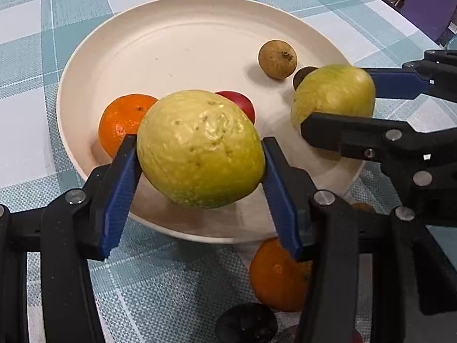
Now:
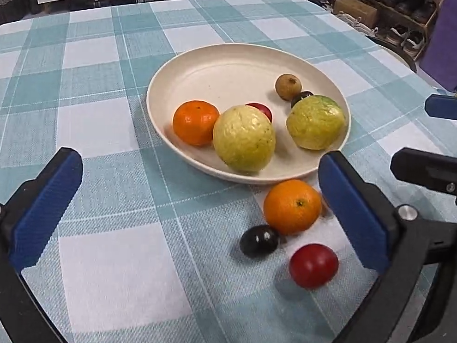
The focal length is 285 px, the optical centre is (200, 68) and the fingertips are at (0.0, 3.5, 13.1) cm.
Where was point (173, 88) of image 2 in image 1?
[102, 69]
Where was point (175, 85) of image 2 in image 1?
[105, 64]
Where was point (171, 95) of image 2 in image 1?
[98, 82]
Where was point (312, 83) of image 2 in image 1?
[307, 50]
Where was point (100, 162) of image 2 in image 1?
[7, 198]
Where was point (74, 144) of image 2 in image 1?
out of view
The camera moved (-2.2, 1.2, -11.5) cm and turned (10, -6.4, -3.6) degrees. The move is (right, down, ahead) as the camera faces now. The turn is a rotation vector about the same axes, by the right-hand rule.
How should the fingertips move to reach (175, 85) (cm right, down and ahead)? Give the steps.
In image 1: (105, 64)
Lens distortion: small
With the camera's turn undone = (105, 64) rotated by (-10, 6.4, 3.6) degrees = (137, 109)
Shift in x = 137 − 175 = -38 px
Pixels from centre = 137 − 200 = -63 px
Depth = (focal length × move right − pixels from centre × move ahead) ÷ shift = (285 × (-2.2) − (-63) × (-11.5)) ÷ (-38) = (-627 − 724.5) ÷ (-38) = -1351.5 ÷ (-38) = 35.6 cm
Right of the camera = (x − centre x) × depth ÷ focal length = (175 − 200) × 35.6 ÷ 285 = -3.1 cm
Down from the camera = (y − centre y) × depth ÷ focal length = (85 − 68) × 35.6 ÷ 285 = 2.1 cm
Offset = (right, down, depth) − fingertips = (-3.1, 2.1, 35.6) − (0.0, 3.5, 13.1) = (-3.1, -1.4, 22.5) cm
If I closed now, would that point be between the fingertips? no
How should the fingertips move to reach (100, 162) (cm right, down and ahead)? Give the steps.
In image 1: (7, 198)
Lens distortion: too large to triangulate
Estimated depth ≈ 25.6 cm
Right of the camera ≈ -9.7 cm
Down from the camera ≈ 9.2 cm
Offset = (right, down, depth) − fingertips = (-9.7, 9.2, 25.6) − (0.0, 3.5, 13.1) = (-9.7, 5.7, 12.5) cm
If I closed now, would that point be between the fingertips? no
